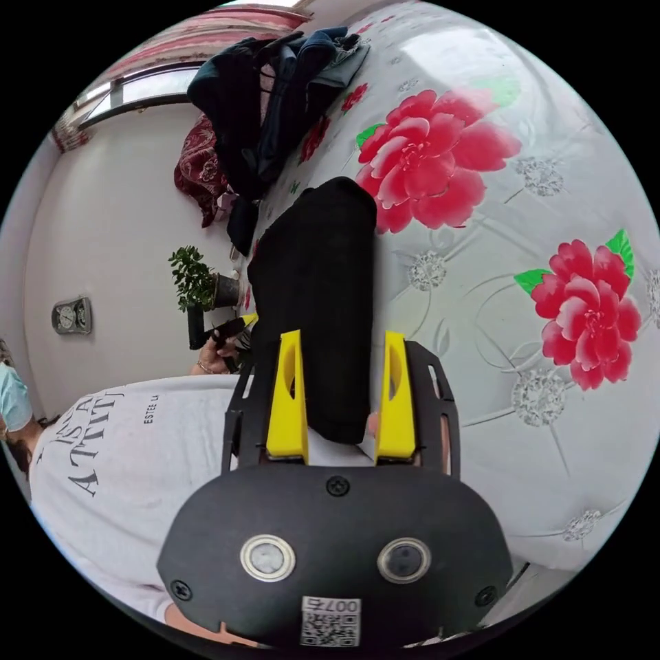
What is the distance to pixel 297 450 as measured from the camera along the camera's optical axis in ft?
0.198

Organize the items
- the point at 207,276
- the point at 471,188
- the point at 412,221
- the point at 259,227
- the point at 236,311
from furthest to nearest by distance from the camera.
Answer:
1. the point at 236,311
2. the point at 207,276
3. the point at 259,227
4. the point at 412,221
5. the point at 471,188

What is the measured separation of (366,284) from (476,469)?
18.7cm

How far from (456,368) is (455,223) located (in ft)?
0.378

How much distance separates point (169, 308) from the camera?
1212 mm

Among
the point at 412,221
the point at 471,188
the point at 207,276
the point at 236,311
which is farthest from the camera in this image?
the point at 236,311

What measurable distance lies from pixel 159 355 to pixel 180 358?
0.629 feet

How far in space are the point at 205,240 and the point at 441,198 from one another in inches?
69.82

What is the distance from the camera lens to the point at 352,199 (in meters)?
0.168

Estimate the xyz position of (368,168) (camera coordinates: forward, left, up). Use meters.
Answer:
(0.195, -0.049, 0.223)

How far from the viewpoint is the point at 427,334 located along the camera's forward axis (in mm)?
149

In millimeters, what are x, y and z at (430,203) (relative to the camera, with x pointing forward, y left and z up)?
(135, -88, 118)

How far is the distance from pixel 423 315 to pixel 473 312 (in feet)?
0.145

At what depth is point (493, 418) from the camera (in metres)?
0.098

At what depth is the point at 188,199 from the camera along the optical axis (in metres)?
1.090

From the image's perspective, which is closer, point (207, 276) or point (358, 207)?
point (358, 207)

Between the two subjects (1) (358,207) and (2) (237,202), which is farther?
(2) (237,202)

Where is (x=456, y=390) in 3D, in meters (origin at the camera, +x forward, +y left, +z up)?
(0.125, -0.095, -0.041)

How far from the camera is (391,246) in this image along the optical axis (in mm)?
179

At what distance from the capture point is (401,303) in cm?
17.2

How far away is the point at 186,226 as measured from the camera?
1.162 m

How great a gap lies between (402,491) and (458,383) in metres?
0.113

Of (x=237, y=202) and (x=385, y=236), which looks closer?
(x=385, y=236)
